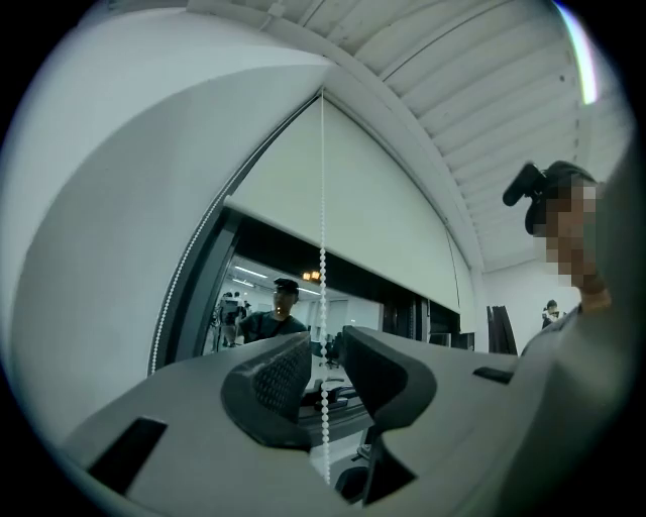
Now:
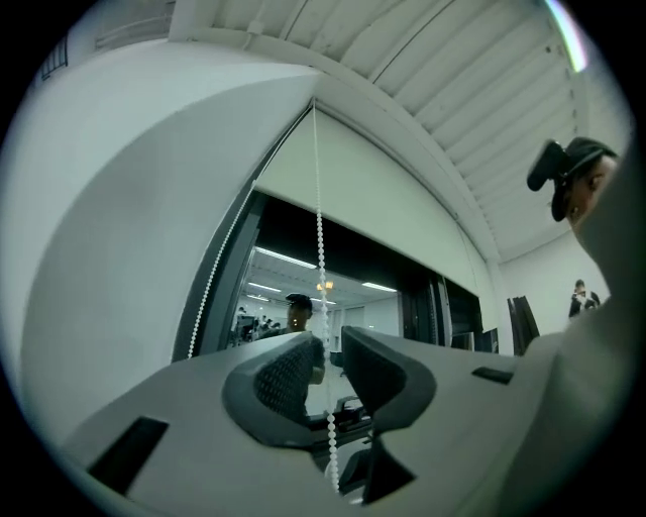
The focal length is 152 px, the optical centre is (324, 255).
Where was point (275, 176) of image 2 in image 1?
[275, 157]
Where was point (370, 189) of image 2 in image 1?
[365, 182]
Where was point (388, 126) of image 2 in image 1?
[391, 126]
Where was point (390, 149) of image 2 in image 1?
[390, 149]
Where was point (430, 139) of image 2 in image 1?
[430, 144]
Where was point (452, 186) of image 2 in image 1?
[446, 192]
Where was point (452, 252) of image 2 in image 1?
[438, 255]
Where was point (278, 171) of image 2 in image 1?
[278, 152]
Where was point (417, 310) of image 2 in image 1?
[397, 309]
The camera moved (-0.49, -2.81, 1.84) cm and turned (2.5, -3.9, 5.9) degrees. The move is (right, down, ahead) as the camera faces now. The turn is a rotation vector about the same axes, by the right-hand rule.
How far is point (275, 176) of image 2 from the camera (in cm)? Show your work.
Same point in image 1: (275, 157)
Lens distortion: too large to triangulate
Estimated depth ≈ 33.7 cm
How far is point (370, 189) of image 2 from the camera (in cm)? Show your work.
Same point in image 1: (365, 182)
Lens distortion: small
Corrected for the turn = (365, 182) rotated by (-2.5, 3.9, -5.9) degrees = (368, 184)
Disparity in y = 184 - 189 = -5 px, too small to triangulate
Estimated depth ≈ 54.1 cm
